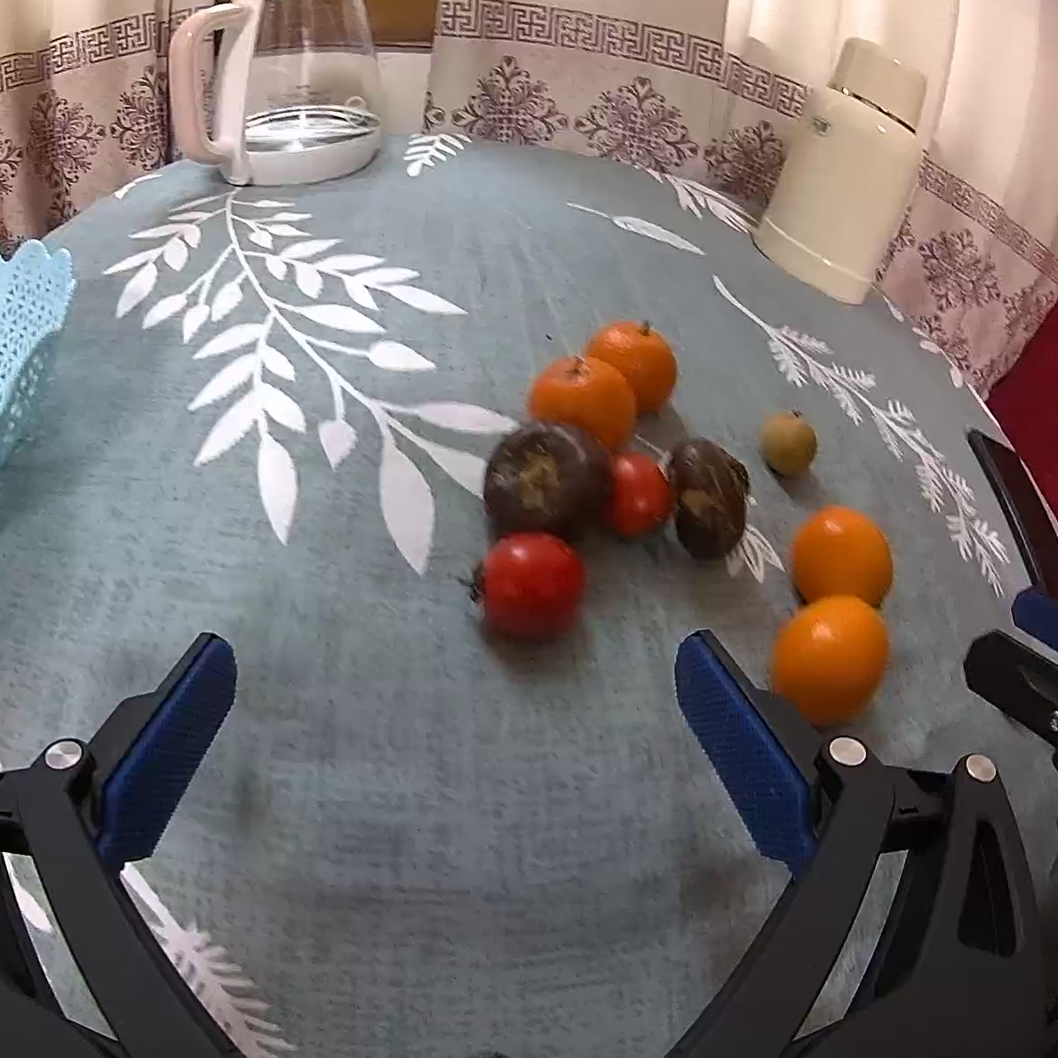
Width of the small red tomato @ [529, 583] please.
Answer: 0.028 m.
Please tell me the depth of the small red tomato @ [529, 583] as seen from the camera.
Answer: 0.137 m.
